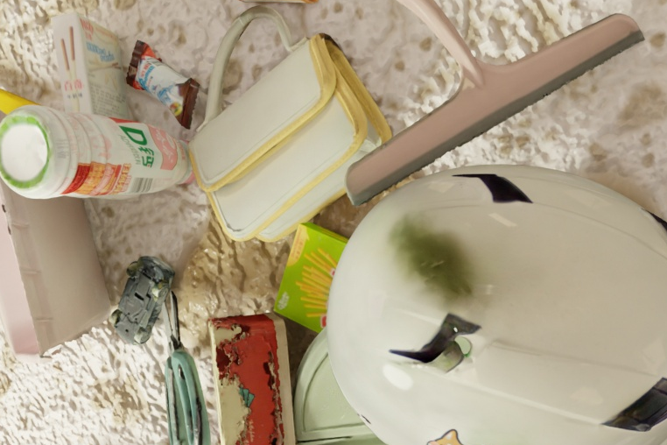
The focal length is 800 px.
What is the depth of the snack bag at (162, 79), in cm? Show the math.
Edges: (137, 41), (189, 128)
True size ≈ 9.2 cm
Size in the image = √((189 − 137)² + (128 − 41)²) = 101 px
Depth = focal length × true size ÷ size in the image = 800 × 9.2 ÷ 101 = 72.9 cm
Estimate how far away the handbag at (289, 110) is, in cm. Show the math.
Edges: (227, 31), (344, 194)
True size ≈ 17.2 cm
Size in the image = √((344 − 227)² + (194 − 31)²) = 201 px
Depth = focal length × true size ÷ size in the image = 800 × 17.2 ÷ 201 = 68.5 cm
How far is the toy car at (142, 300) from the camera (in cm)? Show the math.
Edges: (157, 257), (128, 343)
True size ≈ 8.7 cm
Size in the image = √((157 − 128)² + (343 − 257)²) = 91 px
Depth = focal length × true size ÷ size in the image = 800 × 8.7 ÷ 91 = 76.5 cm
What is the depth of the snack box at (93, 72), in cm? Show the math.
Edges: (77, 13), (94, 114)
True size ≈ 9.3 cm
Size in the image = √((94 − 77)² + (114 − 13)²) = 102 px
Depth = focal length × true size ÷ size in the image = 800 × 9.3 ÷ 102 = 72.9 cm
